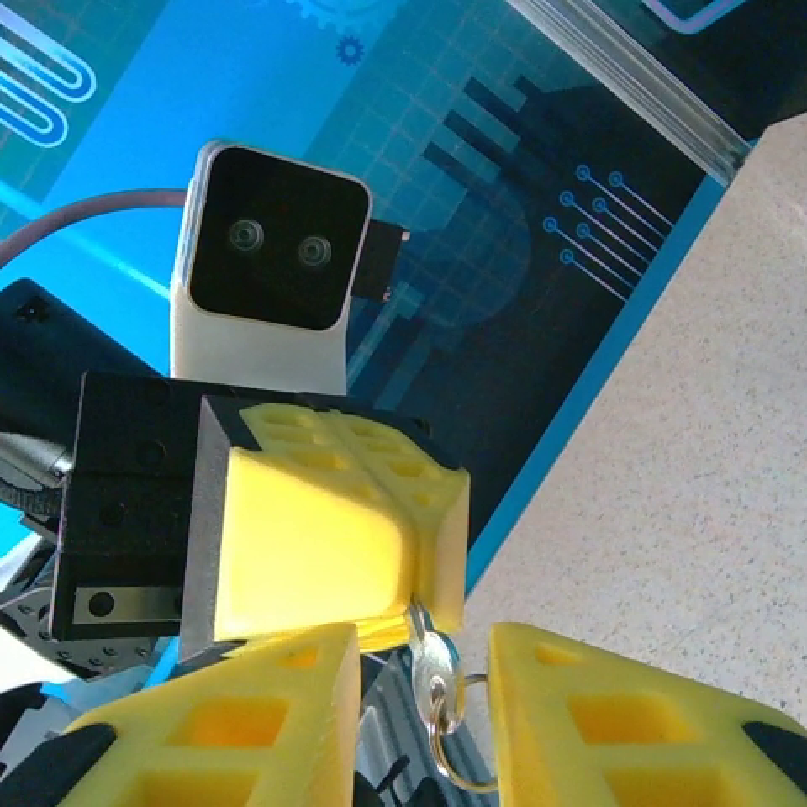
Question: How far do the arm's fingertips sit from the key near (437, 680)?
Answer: about 4 millimeters

